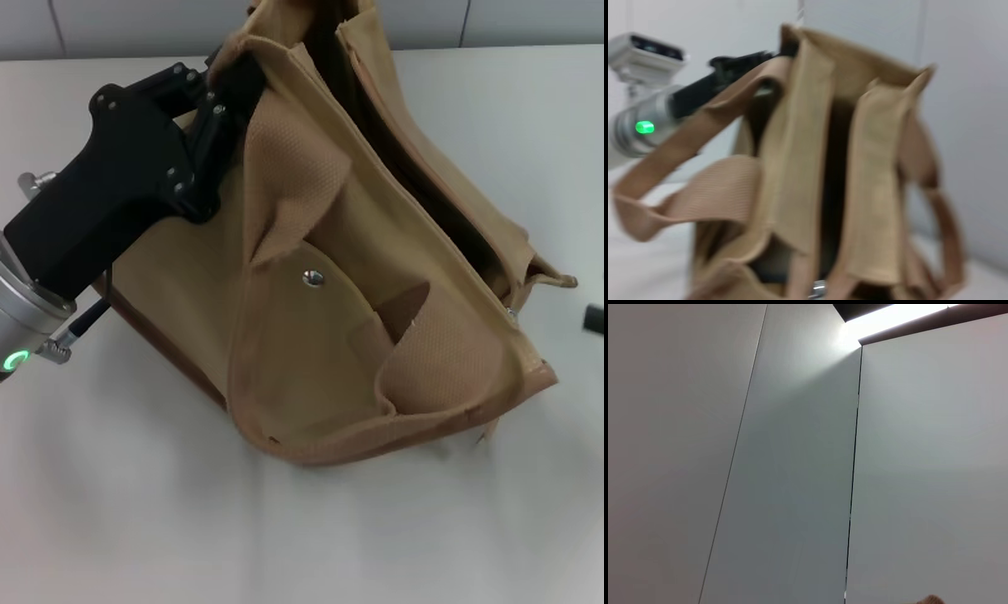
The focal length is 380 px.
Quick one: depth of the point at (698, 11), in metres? Around 0.907 metres.
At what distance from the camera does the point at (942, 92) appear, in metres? Around 0.693 metres.
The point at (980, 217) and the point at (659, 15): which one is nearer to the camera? The point at (980, 217).
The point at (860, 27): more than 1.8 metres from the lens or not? No.
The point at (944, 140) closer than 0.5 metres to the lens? No.
